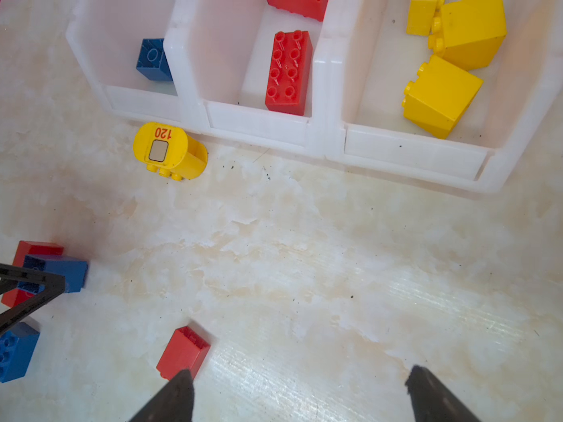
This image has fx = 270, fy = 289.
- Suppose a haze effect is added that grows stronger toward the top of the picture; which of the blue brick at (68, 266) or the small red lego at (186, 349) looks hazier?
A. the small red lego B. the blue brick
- B
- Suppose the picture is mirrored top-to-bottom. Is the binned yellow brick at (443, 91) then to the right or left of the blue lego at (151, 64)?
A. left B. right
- B
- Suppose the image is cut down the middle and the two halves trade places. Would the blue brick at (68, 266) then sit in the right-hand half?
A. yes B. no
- A
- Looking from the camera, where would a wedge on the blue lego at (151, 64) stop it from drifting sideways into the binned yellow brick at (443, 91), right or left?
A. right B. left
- A
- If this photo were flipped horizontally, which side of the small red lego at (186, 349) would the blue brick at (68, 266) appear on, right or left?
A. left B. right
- B
